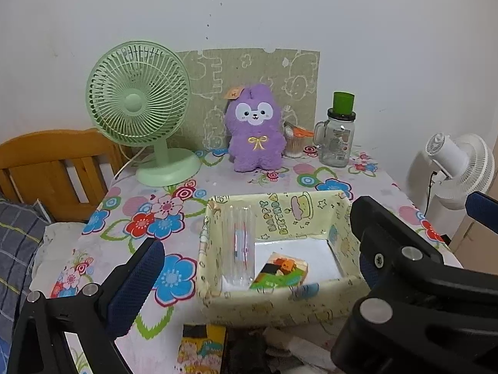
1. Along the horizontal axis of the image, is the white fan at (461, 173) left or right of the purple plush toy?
Right
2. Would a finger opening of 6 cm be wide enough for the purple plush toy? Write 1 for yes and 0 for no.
0
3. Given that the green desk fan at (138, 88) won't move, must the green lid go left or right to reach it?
Left
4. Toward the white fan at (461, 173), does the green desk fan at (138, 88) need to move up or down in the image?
Down
